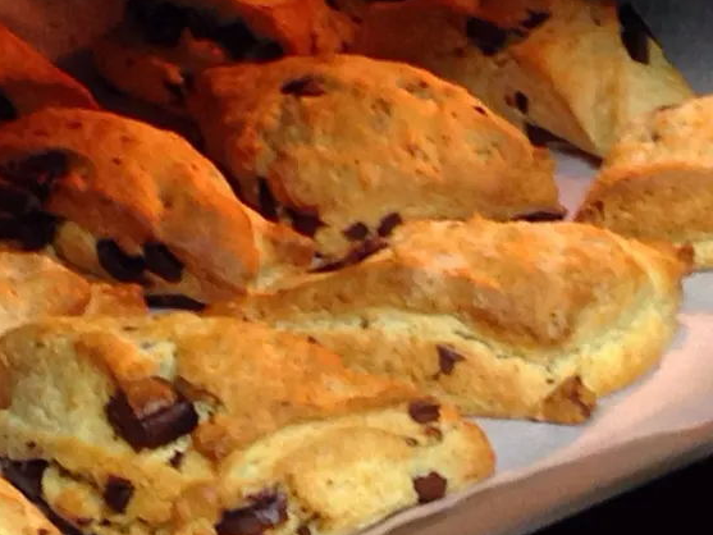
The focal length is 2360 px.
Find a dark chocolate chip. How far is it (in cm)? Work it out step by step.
Location: (151, 420)
Opposite edges: (108, 420), (199, 421)
Apparent size = sqrt((199 - 108)**2 + (421 - 420)**2) = 91 px
True size ~ 1.4 cm
Depth = focal length * true size / apparent size = 2360 * 1.4 / 91 = 36.3 cm
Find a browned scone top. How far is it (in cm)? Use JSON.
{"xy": [215, 439], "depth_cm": 36.5}
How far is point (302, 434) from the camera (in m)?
0.37
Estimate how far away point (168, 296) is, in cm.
43.8
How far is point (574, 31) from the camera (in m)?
0.51
